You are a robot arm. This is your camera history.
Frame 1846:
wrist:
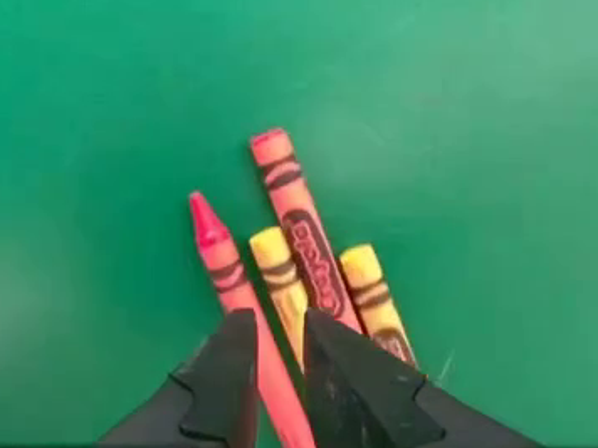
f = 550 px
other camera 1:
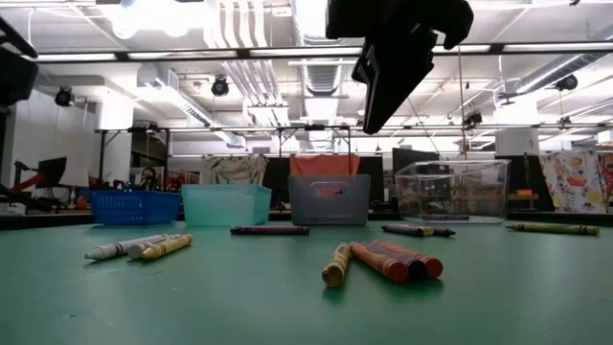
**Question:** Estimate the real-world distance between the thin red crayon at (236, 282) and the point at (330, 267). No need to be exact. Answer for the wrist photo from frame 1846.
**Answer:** approx. 1 inch

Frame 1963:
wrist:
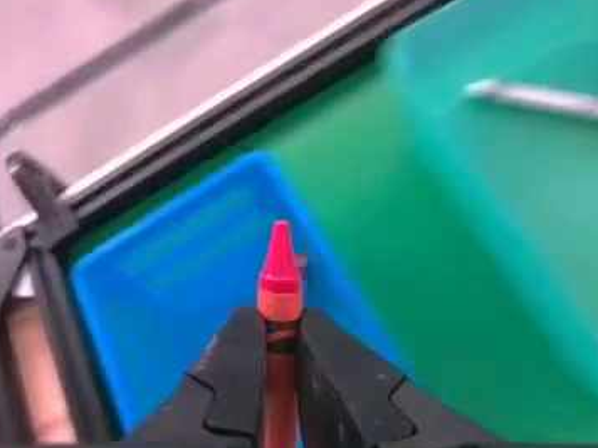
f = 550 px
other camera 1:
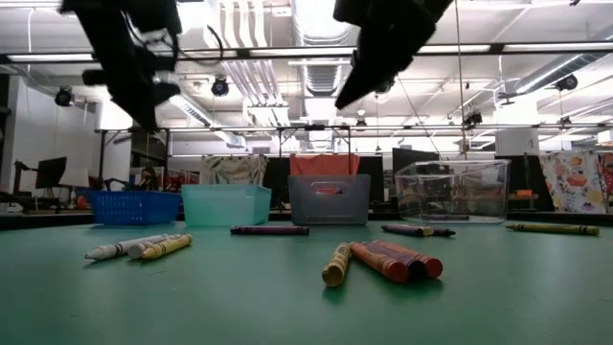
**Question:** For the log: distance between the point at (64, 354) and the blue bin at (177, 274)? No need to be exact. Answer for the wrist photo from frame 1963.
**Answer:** approx. 3 inches

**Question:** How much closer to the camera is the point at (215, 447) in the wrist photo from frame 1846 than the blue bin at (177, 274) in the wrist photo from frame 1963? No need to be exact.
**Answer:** 9 inches

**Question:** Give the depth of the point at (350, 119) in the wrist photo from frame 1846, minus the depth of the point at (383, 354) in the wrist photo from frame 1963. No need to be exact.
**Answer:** -3 inches

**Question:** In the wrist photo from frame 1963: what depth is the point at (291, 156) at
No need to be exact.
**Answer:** approx. 13 inches

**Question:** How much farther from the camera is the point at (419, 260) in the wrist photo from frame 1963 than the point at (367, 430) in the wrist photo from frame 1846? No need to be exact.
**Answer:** 8 inches

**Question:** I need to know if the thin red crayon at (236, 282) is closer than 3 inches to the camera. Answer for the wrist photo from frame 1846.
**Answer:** no

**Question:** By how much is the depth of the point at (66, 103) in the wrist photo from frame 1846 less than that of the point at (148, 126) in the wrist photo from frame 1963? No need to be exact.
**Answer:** 52 inches

